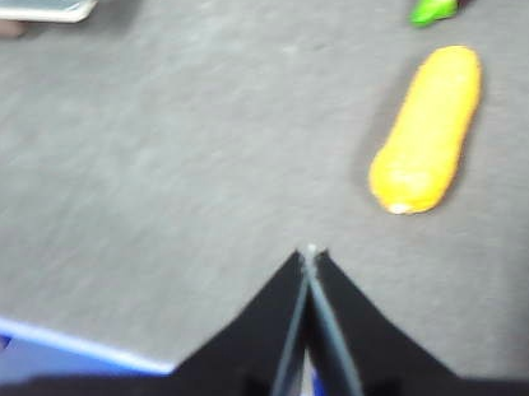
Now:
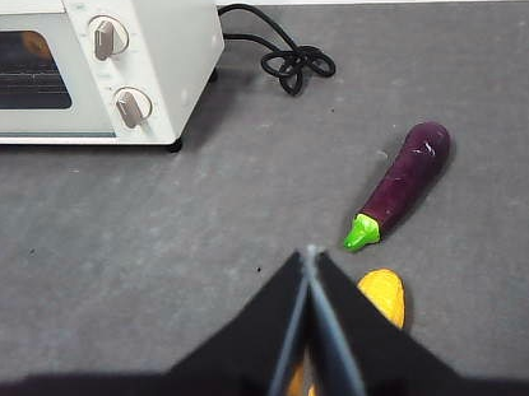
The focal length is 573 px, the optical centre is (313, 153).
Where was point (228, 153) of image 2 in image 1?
out of view
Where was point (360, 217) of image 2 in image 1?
out of view
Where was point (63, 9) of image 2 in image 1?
out of view
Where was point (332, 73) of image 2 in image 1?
out of view
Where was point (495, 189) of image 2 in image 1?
out of view
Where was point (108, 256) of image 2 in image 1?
[160, 33]
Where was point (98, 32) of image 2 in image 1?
out of view
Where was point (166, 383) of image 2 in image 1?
on the gripper
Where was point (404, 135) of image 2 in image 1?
out of view
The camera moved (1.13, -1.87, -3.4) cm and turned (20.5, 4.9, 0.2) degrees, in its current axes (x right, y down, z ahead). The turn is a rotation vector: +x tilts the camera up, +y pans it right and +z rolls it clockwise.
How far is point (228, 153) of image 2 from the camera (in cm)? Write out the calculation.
Match in image 1: out of view, so can't triangulate
Depth by eye: about 61.3 cm
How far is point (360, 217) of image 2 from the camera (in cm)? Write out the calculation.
Match in image 1: out of view, so can't triangulate
Depth by eye: about 48.7 cm
